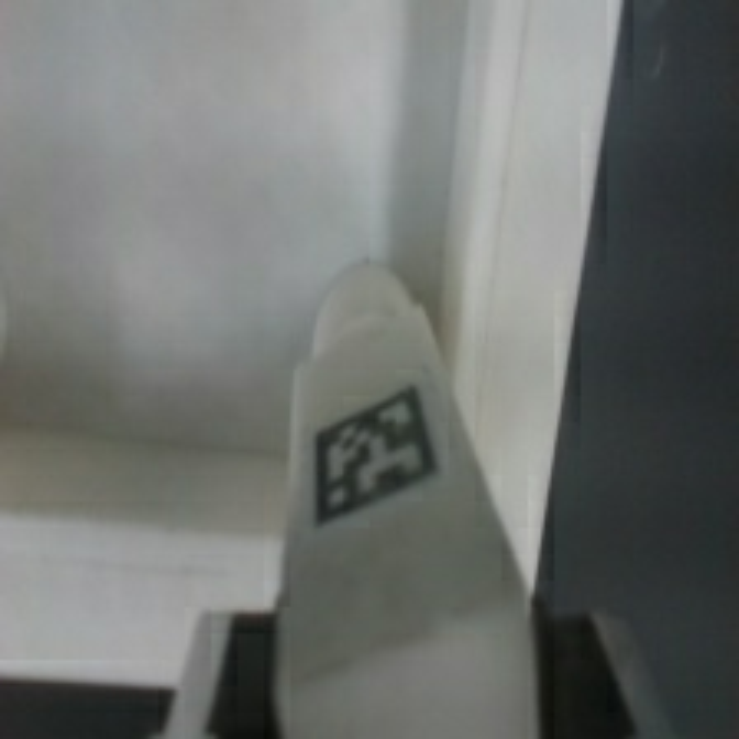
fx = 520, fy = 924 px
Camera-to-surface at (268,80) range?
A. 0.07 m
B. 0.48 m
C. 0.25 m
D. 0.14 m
D. 0.14 m
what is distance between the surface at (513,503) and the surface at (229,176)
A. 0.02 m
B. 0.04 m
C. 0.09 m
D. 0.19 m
C. 0.09 m
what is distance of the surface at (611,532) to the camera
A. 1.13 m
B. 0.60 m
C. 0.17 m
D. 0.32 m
C. 0.17 m
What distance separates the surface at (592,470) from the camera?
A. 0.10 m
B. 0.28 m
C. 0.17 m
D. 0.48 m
C. 0.17 m
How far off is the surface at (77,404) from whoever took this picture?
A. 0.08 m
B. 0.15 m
B. 0.15 m
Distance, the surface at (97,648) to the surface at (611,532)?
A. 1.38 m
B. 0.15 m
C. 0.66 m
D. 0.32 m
B. 0.15 m
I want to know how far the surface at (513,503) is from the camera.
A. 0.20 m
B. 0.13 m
B. 0.13 m
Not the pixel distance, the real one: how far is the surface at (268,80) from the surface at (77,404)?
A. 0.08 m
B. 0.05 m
A. 0.08 m
